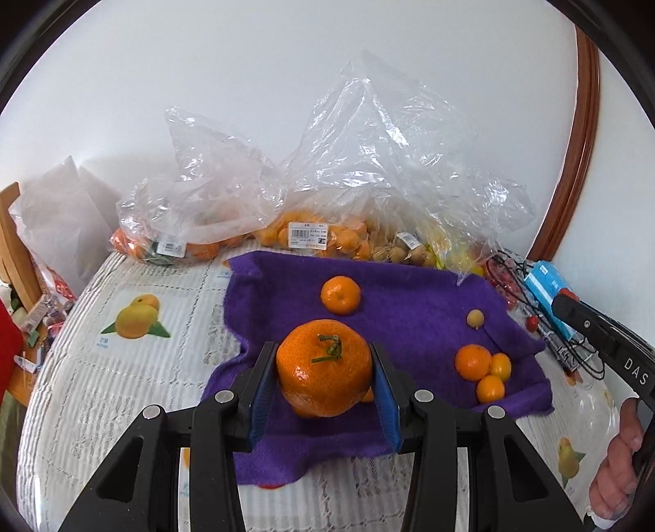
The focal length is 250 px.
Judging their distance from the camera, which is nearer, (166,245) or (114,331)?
(114,331)

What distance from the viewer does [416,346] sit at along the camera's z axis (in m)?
0.253

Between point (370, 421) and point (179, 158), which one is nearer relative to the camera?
point (370, 421)

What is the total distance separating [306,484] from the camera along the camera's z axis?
13.8 centimetres

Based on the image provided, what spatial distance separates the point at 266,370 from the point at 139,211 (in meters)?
0.266

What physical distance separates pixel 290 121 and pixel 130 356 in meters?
0.389

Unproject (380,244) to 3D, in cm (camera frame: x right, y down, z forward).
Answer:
(8.5, -5.8, 36.4)

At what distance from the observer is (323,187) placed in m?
0.210

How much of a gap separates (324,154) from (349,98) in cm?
6.3

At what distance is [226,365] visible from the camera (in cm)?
16.1

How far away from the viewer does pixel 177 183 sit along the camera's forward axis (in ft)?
0.730

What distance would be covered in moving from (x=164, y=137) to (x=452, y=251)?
1.625 feet

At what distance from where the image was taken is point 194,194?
22.7 cm

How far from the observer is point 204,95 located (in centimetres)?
28.8

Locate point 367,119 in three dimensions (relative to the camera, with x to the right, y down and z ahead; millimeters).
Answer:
(38, -140, 179)

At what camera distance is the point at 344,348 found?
98 millimetres

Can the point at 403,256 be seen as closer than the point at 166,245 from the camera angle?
No
